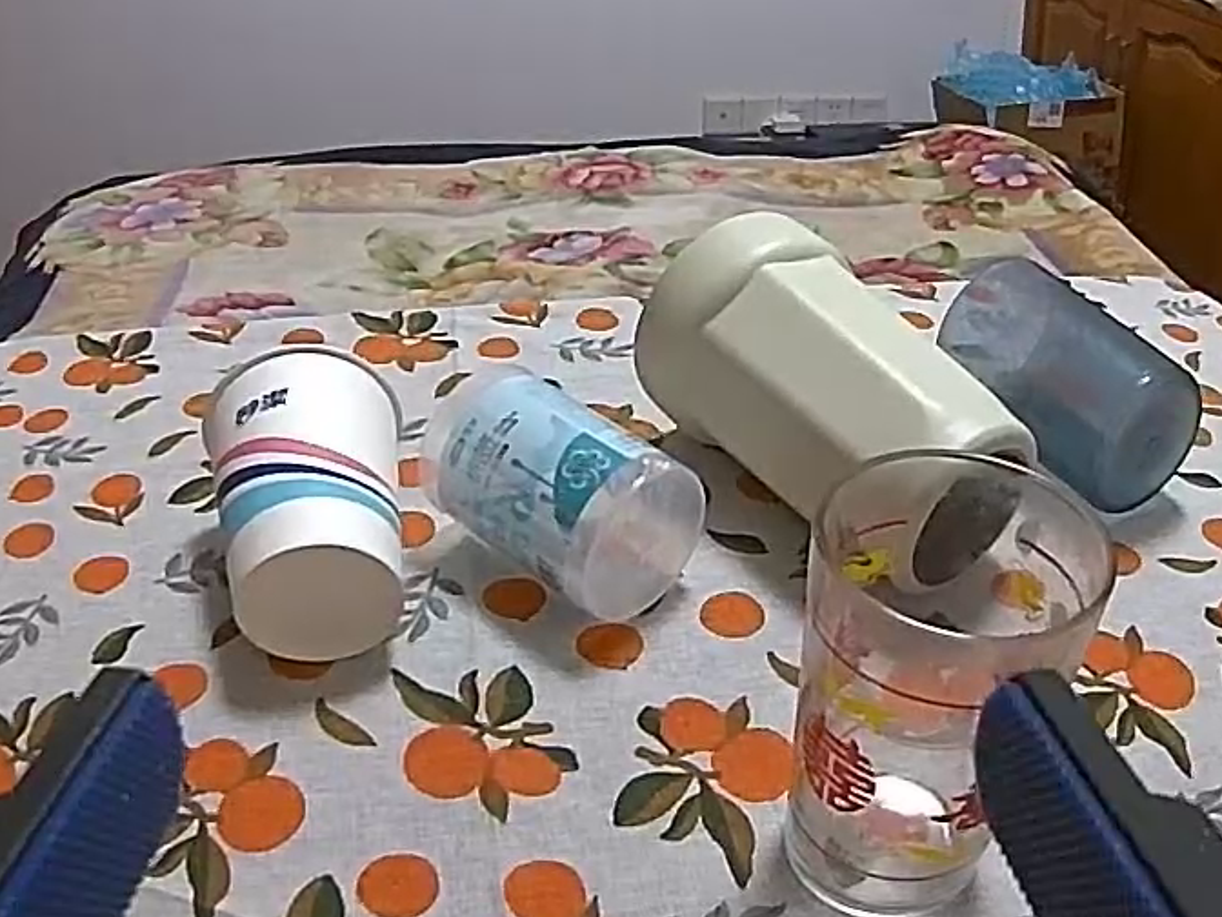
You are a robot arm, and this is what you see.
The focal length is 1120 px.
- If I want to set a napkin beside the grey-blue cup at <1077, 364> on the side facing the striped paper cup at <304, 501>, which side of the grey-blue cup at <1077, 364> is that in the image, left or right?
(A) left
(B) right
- A
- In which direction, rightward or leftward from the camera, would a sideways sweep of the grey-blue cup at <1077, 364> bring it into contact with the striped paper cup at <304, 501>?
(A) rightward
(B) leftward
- B
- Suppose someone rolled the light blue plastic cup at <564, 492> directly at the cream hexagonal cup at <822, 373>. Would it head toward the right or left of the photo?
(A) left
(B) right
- B
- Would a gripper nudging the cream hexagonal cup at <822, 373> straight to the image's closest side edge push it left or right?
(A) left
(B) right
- B
